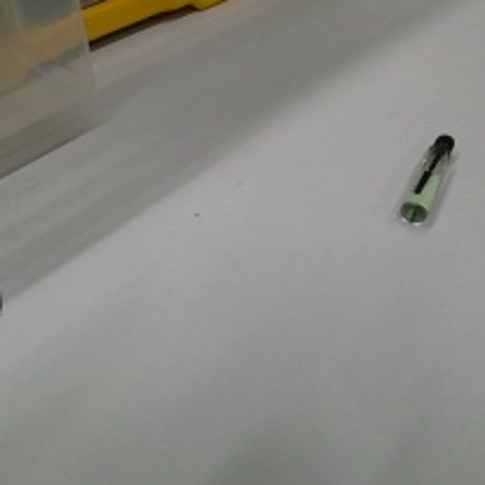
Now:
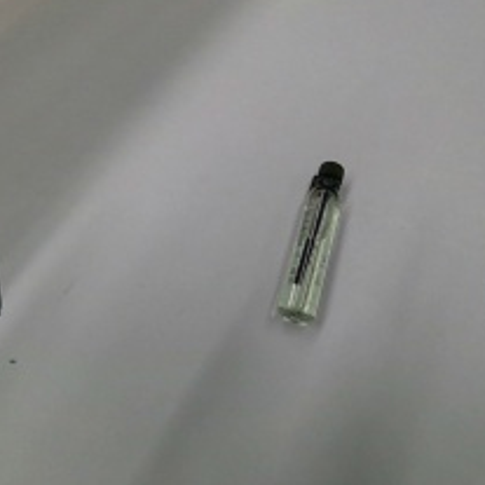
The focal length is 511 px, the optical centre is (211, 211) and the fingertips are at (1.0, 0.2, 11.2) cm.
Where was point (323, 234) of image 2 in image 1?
[437, 172]
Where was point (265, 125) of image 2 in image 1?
[395, 114]
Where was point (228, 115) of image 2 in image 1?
[367, 106]
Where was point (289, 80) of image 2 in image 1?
[415, 92]
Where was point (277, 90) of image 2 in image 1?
[405, 96]
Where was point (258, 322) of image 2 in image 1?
[383, 217]
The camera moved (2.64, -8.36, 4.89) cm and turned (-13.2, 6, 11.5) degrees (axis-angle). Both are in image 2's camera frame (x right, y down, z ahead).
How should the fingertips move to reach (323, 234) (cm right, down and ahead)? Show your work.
Match in image 1: (437, 172)
Lens distortion: small
Without the rotation = (437, 172) rotated by (13.2, -6, -11.5) degrees = (362, 13)
Shift in y = 13 − 234 = -221 px
Pixels from centre = 13 − 211 = -198 px
Depth = (focal length × move down − pixels from centre × move ahead) / shift = (511 × (-8.36) − (-198) × 4.89) / (-221) = (-4271.96 − (-968.22)) / (-221) = -3303.74 / (-221) = 14.9 cm
Right of the camera = (x − centre x) × depth / focal length = (323 − 211) × 14.9 / 511 = 3.3 cm
Down from the camera = (y − centre y) × depth / focal length = (234 − 211) × 14.9 / 511 = 0.7 cm
From the fingertips = (right, down, depth) − fingertips = (3.3, 0.7, 14.9) − (1.0, 0.2, 11.2) = (2.3, 0.5, 3.7) cm
Between the fingers? no
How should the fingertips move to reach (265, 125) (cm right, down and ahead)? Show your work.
Match in image 1: (395, 114)
Lens distortion: small
Without the rotation = (395, 114) rotated by (13.2, -6, -11.5) degrees = (313, -43)
Shift in y = -43 − 125 = -168 px
Pixels from centre = -43 − 211 = -254 px
Depth = (focal length × move down − pixels from centre × move ahead) / shift = (511 × (-8.36) − (-254) × 4.89) / (-168) = (-4271.96 − (-1242.06)) / (-168) = -3029.9 / (-168) = 18.0 cm
Right of the camera = (x − centre x) × depth / focal length = (265 − 211) × 18.0 / 511 = 1.9 cm
Down from the camera = (y − centre y) × depth / focal length = (125 − 211) × 18.0 / 511 = -3.0 cm
From the fingertips = (right, down, depth) − fingertips = (1.9, -3.0, 18.0) − (1.0, 0.2, 11.2) = (0.9, -3.2, 6.8) cm
Between the fingers? no
